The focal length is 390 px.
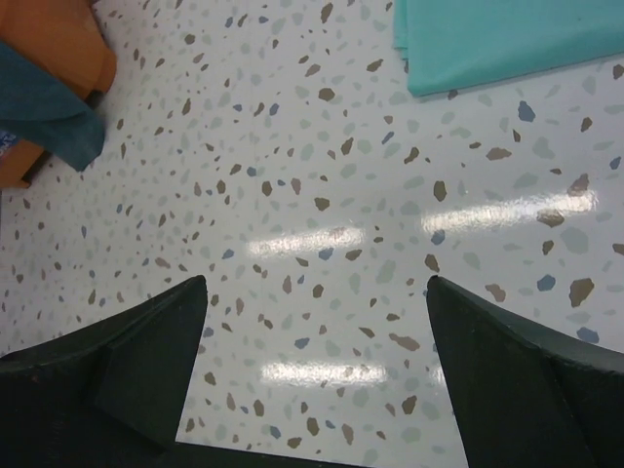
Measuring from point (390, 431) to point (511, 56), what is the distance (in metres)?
0.37

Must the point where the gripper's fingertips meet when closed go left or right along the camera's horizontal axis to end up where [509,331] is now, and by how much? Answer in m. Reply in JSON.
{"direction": "right", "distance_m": 0.046}

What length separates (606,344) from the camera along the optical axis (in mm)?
307

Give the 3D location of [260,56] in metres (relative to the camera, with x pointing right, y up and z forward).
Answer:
(-0.075, 0.235, 0.487)

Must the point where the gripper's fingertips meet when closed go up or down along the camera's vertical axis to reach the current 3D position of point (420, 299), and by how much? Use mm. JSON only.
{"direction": "down", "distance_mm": 41}

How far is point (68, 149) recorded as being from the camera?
0.59 metres

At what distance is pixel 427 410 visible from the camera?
14.27 inches

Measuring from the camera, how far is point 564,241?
0.33 metres

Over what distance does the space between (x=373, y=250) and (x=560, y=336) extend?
313 millimetres

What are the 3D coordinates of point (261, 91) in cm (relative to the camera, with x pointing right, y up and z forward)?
(-7.3, 18.7, 48.1)

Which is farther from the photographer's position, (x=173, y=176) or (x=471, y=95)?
(x=173, y=176)

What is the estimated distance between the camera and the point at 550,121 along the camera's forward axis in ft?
1.11

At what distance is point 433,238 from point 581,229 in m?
0.12

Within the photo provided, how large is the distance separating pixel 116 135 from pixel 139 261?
0.692ft

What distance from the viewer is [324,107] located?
0.44 meters

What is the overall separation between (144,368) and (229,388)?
400 mm

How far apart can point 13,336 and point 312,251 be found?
613mm

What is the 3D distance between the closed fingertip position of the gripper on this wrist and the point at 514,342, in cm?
7.9

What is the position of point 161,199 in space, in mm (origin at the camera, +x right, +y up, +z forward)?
(-225, 58, 542)

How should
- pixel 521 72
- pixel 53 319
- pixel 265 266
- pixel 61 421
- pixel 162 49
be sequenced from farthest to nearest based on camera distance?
pixel 53 319 > pixel 162 49 > pixel 265 266 > pixel 521 72 > pixel 61 421

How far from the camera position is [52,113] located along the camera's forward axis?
0.54 m

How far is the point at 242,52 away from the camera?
1.643 feet

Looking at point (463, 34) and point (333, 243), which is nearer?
point (463, 34)

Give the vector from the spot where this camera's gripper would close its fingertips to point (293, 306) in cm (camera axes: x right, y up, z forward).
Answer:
(-2.8, -5.7, 28.5)

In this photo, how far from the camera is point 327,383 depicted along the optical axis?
40.9 centimetres

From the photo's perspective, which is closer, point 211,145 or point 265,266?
point 265,266

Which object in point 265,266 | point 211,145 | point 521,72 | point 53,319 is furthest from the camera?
point 53,319
